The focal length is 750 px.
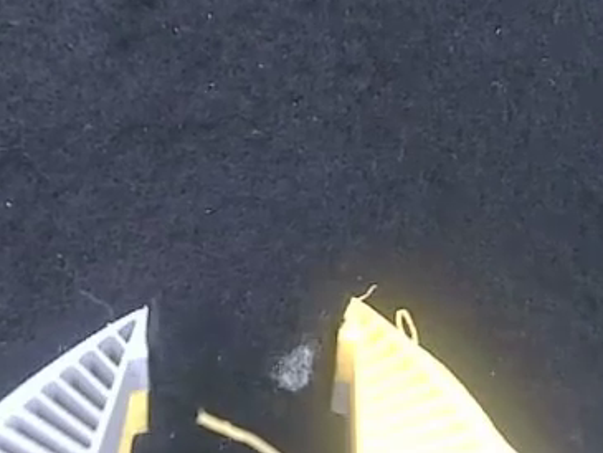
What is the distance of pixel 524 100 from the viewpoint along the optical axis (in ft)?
0.699

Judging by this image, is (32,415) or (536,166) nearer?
(32,415)

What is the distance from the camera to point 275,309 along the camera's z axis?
176mm

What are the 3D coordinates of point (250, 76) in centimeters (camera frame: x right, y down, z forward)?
(-1.2, -3.6, 17.8)

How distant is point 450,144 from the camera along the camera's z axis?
201mm

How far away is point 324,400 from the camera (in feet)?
0.588

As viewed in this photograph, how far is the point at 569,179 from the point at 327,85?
77mm

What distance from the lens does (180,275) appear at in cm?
16.7

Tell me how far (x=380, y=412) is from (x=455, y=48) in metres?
0.126

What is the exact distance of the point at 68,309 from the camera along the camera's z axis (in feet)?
0.510

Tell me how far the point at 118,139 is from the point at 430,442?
98 mm

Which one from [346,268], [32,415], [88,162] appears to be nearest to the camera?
[32,415]

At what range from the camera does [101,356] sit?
11.4 cm

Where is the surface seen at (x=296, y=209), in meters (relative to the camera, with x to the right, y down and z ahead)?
(-0.001, -0.004, 0.180)

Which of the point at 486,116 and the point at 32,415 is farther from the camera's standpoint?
the point at 486,116

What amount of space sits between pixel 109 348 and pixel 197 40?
0.083m

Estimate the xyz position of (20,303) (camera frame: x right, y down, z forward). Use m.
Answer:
(-0.058, 0.016, 0.151)

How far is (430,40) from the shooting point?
20.1 centimetres

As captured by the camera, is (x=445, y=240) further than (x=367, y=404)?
Yes

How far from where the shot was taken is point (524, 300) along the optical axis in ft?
0.679

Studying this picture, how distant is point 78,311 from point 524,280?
4.66 inches

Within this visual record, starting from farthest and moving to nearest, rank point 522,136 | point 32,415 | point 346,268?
1. point 522,136
2. point 346,268
3. point 32,415

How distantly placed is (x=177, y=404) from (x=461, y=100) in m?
0.108
